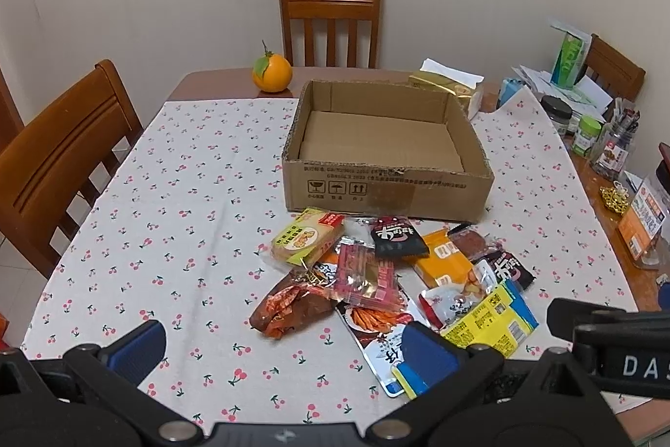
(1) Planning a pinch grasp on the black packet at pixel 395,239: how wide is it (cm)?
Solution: 5.3 cm.
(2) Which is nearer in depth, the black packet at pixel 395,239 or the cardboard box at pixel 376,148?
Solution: The black packet.
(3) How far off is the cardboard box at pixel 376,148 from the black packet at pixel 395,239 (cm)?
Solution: 20.2 cm.
